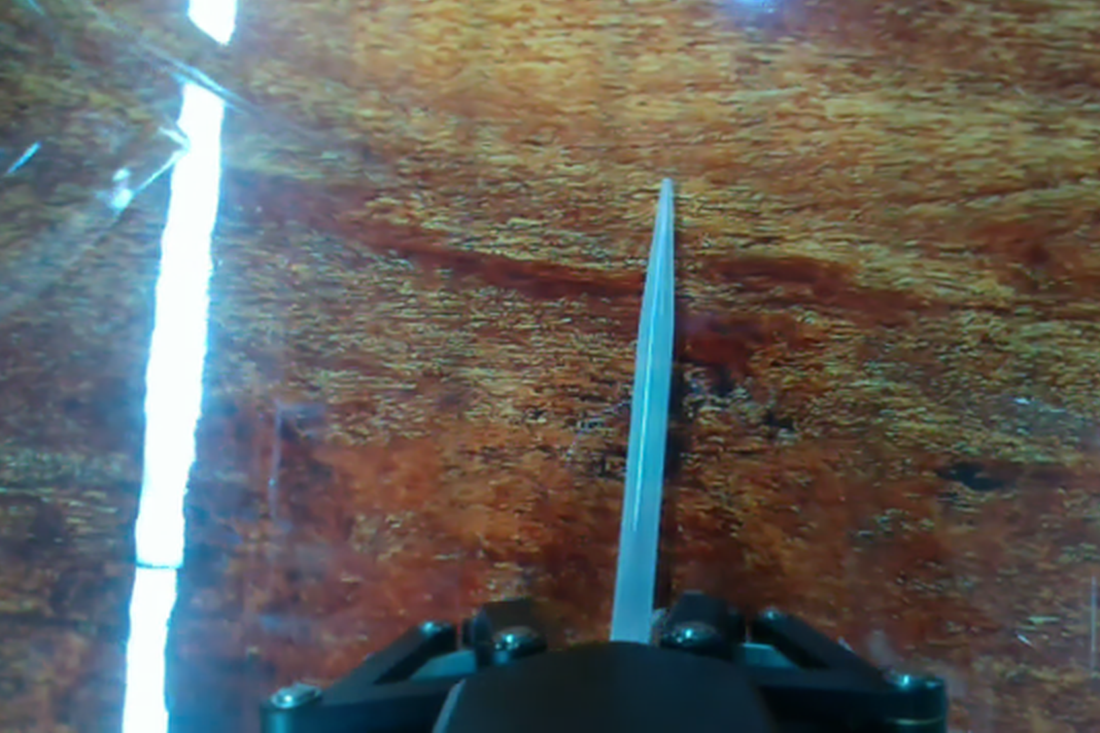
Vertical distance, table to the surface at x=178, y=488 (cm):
0.0
